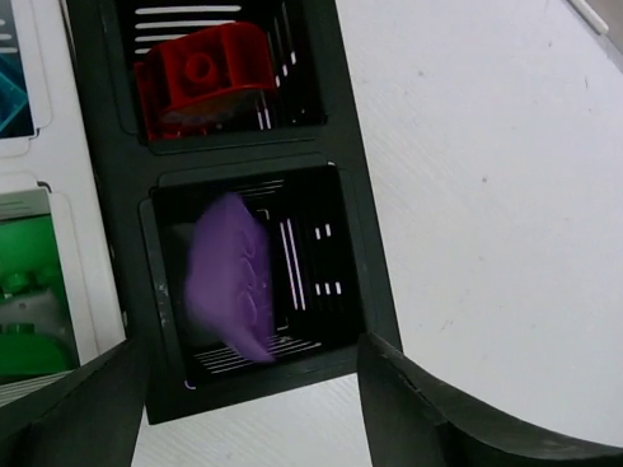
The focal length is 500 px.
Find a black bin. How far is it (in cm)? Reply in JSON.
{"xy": [290, 154], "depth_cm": 20.0}
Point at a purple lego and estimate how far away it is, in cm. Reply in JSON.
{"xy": [223, 234], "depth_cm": 22.6}
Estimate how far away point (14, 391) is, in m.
0.209
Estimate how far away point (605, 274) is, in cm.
40.8
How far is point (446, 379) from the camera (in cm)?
36.4
